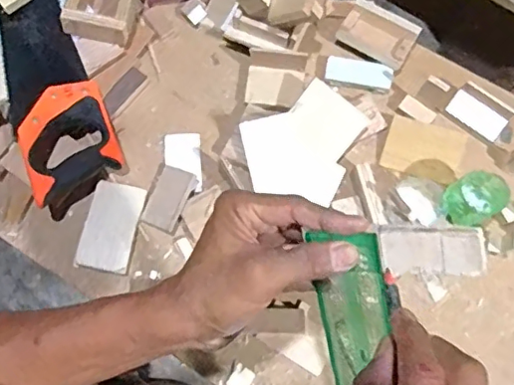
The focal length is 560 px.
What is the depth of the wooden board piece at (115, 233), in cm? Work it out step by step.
Opposite edges: (121, 183), (98, 270)
Real size ≈ 11.2 cm
Apparent size = √((121 − 98)² + (270 − 183)²) = 90 px
Depth = focal length × real size ÷ apparent size = 560 × 11.2 ÷ 90 = 69.7 cm
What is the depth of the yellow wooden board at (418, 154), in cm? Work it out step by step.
Opposite edges: (385, 140), (461, 160)
Real size ≈ 10.4 cm
Apparent size = √((461 − 385)² + (160 − 140)²) = 79 px
Depth = focal length × real size ÷ apparent size = 560 × 10.4 ÷ 79 = 73.7 cm
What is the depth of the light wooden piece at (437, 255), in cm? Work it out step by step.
Opposite edges: (379, 251), (486, 251)
Real size ≈ 6.1 cm
Apparent size = 486 − 379 = 107 px
Depth = focal length × real size ÷ apparent size = 560 × 6.1 ÷ 107 = 31.9 cm
